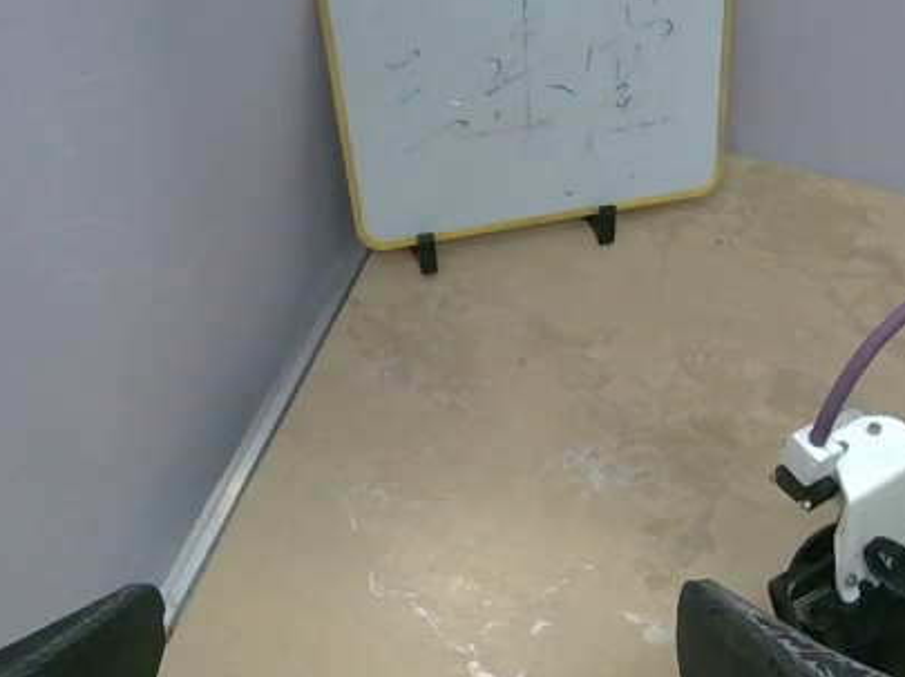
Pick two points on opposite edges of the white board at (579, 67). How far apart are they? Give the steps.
Actual size ≈ 29.3 cm
Opposite edges: (338, 96), (724, 50)
Size in the image = sqrt((724 - 338)^2 + (96 - 50)^2) = 389 px
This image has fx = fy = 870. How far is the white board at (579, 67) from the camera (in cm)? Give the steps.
Distance = focal length * actual size / size in the image = 870 * 29.3 / 389 = 65.5 cm
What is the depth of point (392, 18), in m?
0.588
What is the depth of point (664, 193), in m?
0.700
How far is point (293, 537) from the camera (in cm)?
57.7
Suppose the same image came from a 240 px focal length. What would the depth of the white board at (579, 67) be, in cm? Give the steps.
Distance = focal length * actual size / size in the image = 240 * 29.3 / 389 = 18.1 cm
